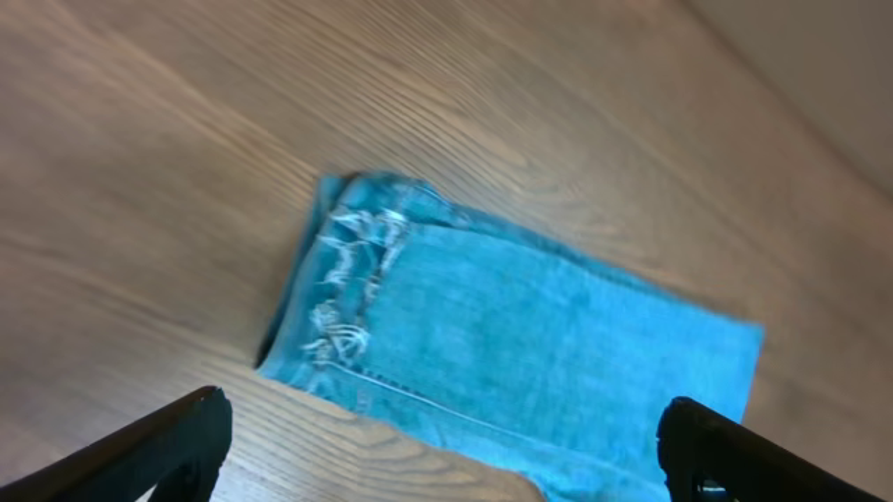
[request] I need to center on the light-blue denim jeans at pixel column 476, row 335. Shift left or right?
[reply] right
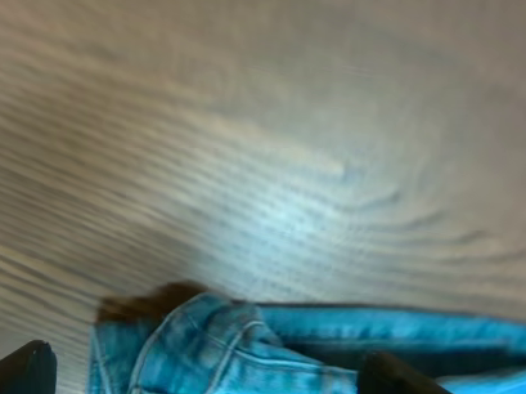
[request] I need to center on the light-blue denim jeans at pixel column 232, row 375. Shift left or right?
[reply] right
